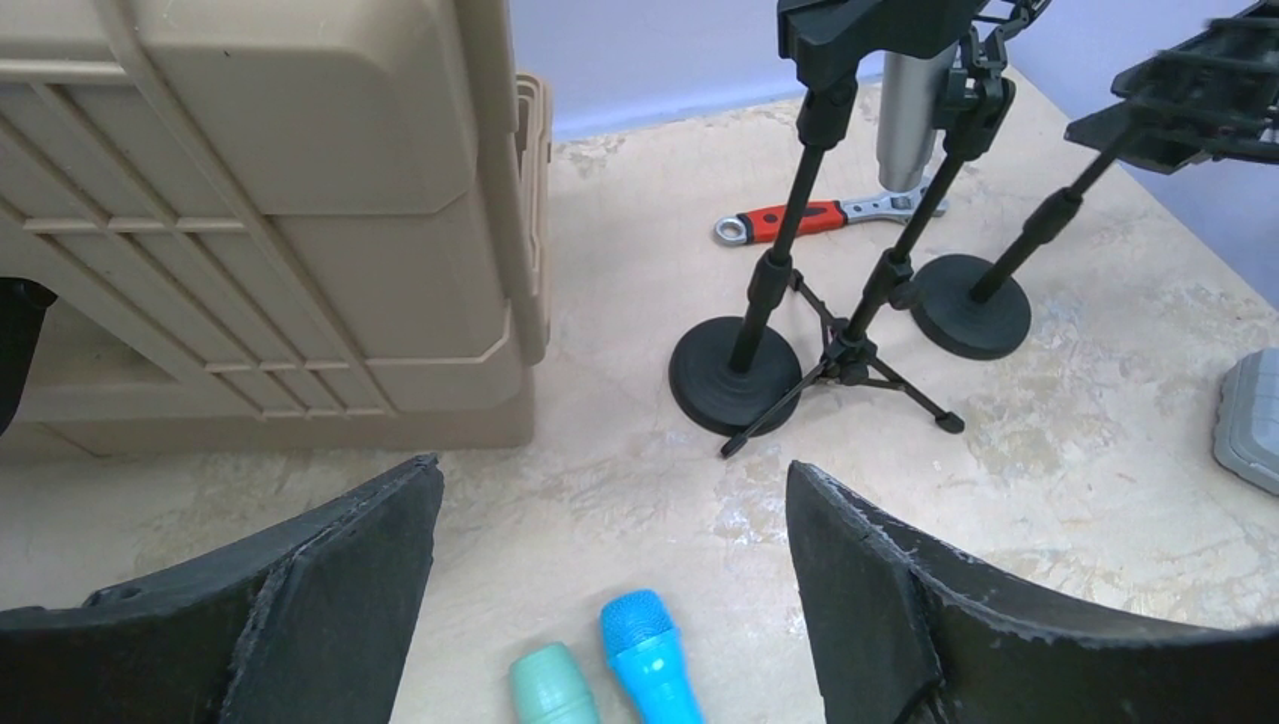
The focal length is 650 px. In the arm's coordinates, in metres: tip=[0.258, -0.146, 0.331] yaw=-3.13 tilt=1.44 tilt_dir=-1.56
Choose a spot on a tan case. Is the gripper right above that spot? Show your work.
Tan case: at (273, 157)
Going straight down, the gripper lands at: (604, 687)
Offset right in the picture: about -0.080 m
Offset up in the picture: about 0.059 m
Picture right, in the arm's axes = (cos(yaw), sin(yaw)) = (cos(-3.13), sin(-3.13)) = (-1.000, -0.012)
Picture up, in the arm's axes = (-sin(yaw), cos(yaw)) = (0.012, -1.000)
Move = offset right * picture right + offset up * picture up = -0.080 * (-1.000, -0.012) + 0.059 * (0.012, -1.000) = (0.081, -0.058) m
Goal = tip + move = (0.258, -0.146) + (0.081, -0.058) = (0.339, -0.204) m
Distance to move = sqrt(0.081^2 + (-0.058)^2) = 0.100 m
Lined up (within 0.02 m)? 0.100 >= 0.02, so no
